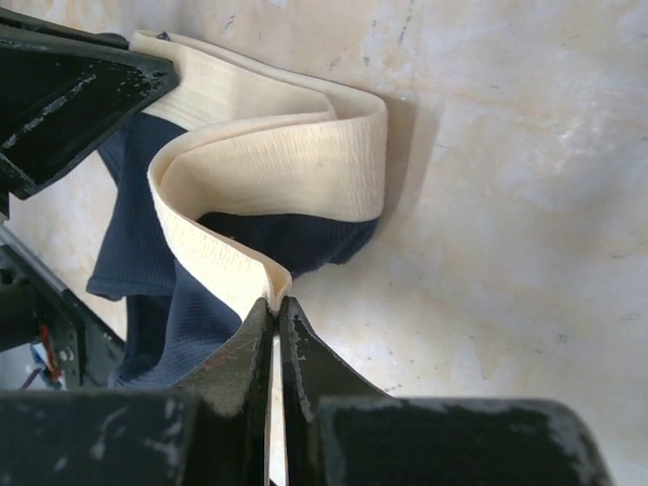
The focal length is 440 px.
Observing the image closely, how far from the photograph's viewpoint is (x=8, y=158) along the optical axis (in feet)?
0.543

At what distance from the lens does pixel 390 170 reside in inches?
6.27

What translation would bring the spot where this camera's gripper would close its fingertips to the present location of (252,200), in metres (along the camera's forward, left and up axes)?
(0.015, 0.012, 0.037)

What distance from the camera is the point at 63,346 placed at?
1.277 ft

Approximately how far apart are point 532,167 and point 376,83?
5.9 cm

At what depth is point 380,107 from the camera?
15.0cm

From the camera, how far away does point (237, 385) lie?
3.02 inches

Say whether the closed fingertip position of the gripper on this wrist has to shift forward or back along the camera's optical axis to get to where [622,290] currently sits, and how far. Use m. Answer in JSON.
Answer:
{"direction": "back", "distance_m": 0.024}

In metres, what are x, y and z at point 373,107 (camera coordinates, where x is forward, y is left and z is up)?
(0.153, -0.017, 0.047)

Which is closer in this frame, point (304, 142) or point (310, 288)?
point (304, 142)

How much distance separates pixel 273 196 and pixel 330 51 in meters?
0.058

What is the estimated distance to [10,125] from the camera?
0.537ft

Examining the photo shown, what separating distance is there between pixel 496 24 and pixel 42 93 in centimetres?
16.6

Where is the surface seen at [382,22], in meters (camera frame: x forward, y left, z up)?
(0.149, -0.019, 0.074)

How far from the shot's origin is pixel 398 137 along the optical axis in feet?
0.506

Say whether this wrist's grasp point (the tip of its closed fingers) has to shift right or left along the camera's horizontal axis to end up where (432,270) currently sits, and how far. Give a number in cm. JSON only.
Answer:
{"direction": "right", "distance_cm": 5.3}

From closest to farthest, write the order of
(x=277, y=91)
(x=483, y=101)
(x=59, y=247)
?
(x=483, y=101), (x=277, y=91), (x=59, y=247)

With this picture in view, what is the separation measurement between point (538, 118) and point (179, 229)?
11.6 centimetres

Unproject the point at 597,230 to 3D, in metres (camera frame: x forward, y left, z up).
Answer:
(0.125, -0.075, 0.003)

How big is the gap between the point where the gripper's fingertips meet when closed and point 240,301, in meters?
0.014

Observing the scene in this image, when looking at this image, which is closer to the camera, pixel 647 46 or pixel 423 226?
pixel 647 46

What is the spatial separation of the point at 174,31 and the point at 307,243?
0.446 feet

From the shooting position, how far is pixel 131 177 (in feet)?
0.686

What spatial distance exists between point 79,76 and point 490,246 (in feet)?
0.558

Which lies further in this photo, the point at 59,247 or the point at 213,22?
the point at 59,247

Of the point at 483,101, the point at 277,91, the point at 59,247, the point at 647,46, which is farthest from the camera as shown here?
the point at 59,247

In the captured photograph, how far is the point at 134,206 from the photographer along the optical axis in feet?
0.674
